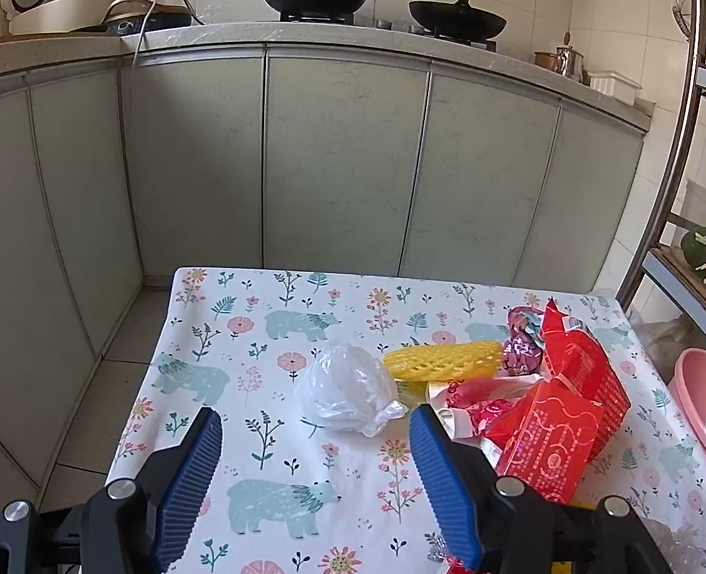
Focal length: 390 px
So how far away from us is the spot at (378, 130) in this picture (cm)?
90.5

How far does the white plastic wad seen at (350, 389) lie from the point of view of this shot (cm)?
21.9

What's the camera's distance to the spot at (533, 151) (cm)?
95.2

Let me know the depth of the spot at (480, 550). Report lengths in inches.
2.3

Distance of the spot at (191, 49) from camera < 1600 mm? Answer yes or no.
Yes.

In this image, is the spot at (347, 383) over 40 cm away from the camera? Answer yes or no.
No.

